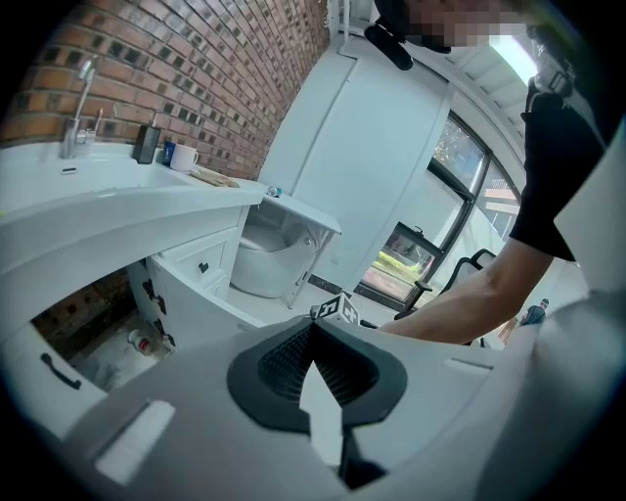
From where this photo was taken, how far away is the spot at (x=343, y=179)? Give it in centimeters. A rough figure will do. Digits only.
122
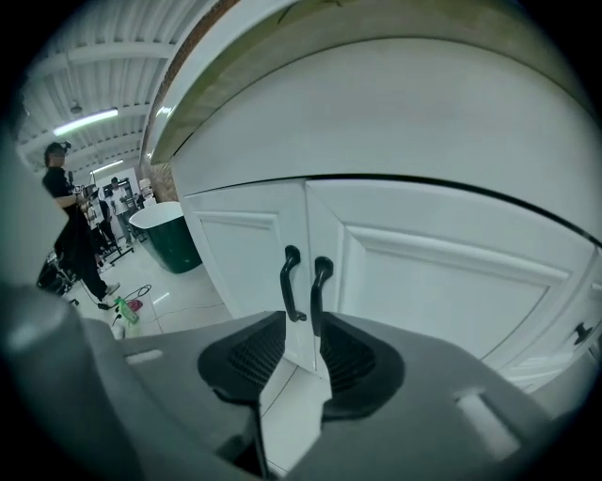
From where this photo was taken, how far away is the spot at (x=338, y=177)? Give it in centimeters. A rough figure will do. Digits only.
9
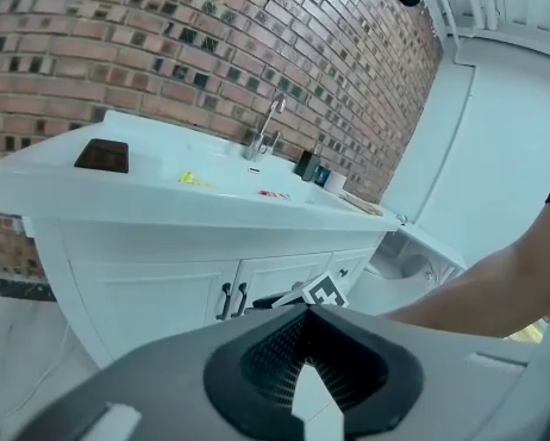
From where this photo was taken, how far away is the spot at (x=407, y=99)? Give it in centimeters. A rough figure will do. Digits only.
98
